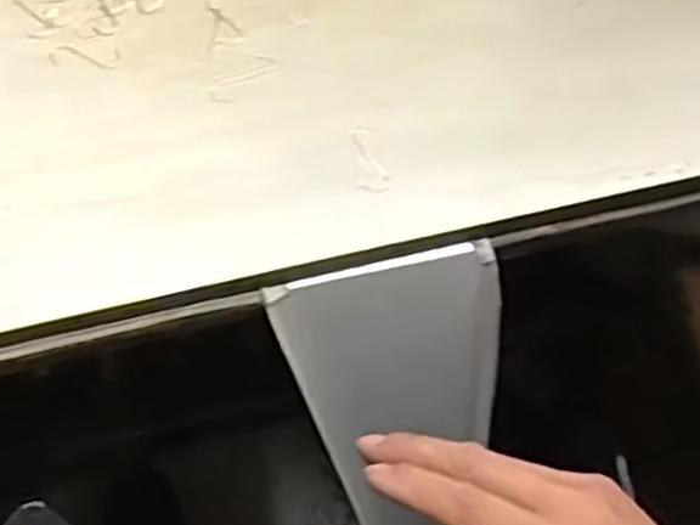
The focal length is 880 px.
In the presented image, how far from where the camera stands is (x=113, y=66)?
1.628 ft

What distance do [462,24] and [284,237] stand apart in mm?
184

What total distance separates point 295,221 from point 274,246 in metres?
0.018

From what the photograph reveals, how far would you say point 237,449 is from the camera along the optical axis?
1.141 meters

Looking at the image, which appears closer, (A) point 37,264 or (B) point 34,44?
(A) point 37,264

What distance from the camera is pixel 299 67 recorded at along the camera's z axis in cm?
50.0

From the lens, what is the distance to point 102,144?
1.557 ft

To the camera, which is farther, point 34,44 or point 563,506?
point 34,44

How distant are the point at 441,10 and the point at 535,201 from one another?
0.143 meters

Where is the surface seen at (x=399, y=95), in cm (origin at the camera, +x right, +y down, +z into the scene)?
(2.9, -9.8, 51.0)

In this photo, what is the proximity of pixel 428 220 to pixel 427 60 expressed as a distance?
0.112m

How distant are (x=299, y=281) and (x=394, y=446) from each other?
0.106 metres

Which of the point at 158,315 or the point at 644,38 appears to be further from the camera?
the point at 644,38

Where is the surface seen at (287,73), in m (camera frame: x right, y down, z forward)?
(-0.036, -0.108, 0.496)

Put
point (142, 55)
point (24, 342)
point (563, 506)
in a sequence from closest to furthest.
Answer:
point (563, 506) < point (24, 342) < point (142, 55)

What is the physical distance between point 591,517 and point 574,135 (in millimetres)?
237

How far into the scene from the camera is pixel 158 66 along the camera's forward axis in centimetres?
49.6

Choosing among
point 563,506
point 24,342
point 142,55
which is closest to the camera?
point 563,506

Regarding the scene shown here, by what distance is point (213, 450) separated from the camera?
114.0cm

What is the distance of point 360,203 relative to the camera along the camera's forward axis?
1.530ft

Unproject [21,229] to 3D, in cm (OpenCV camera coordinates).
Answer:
(-17.0, -1.7, 45.1)

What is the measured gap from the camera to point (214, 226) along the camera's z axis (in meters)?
0.456

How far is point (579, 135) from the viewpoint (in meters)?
0.507
